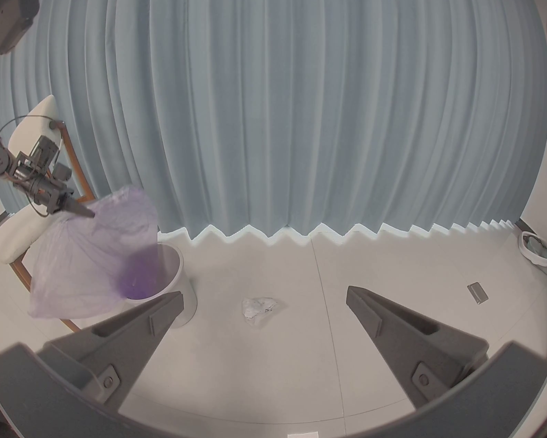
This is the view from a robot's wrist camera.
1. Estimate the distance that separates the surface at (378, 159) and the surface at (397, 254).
47.7 cm
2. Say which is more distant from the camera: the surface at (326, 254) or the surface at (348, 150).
the surface at (326, 254)
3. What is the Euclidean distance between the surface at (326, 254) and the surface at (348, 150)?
47.3 cm
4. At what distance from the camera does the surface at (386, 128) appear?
60.1 cm
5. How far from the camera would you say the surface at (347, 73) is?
50.6 cm
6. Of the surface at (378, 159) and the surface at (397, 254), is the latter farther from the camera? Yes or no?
yes
